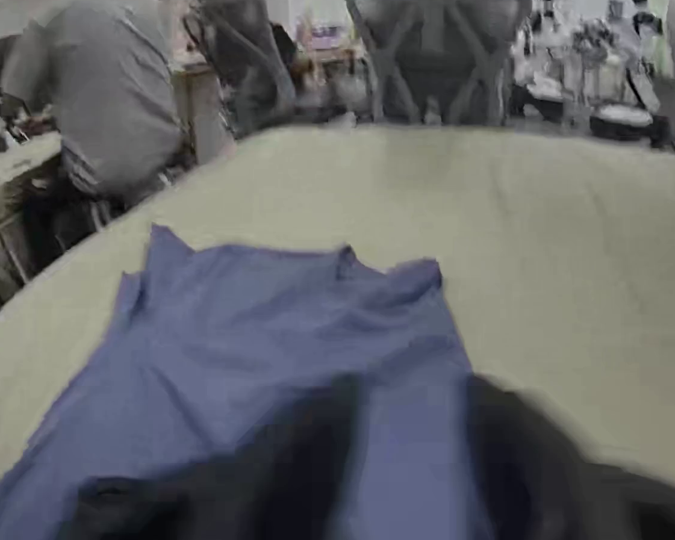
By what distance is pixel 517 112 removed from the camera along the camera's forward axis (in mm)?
2886

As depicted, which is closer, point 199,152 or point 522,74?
point 199,152

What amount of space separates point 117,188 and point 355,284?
2.614 feet

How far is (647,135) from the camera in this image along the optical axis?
1790 mm

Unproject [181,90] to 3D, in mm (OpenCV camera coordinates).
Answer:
(-1054, -1093, 1885)

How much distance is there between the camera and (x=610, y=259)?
1.087 ft

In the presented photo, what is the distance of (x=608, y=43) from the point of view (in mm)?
1659

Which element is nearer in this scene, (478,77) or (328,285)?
(328,285)

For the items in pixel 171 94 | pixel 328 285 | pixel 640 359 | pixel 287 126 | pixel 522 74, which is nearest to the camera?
pixel 640 359

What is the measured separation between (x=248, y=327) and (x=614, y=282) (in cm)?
39.9

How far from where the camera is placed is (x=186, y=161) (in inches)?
69.49

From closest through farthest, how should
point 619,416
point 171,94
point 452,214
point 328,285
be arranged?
point 619,416, point 328,285, point 452,214, point 171,94

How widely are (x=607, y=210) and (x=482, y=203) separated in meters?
0.217

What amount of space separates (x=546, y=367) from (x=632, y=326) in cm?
11.5

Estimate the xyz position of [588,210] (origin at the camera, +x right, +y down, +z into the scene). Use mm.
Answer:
(391, -88, 432)

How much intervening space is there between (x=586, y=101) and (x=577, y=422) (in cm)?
390.7

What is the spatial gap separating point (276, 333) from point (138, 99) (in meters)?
0.797

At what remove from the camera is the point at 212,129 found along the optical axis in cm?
208.6

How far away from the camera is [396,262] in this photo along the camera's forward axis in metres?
0.392

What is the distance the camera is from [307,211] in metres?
0.532

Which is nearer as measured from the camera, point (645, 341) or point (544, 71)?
point (645, 341)

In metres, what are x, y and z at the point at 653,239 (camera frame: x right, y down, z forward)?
(0.447, -0.032, 0.345)

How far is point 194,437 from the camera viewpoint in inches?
9.22
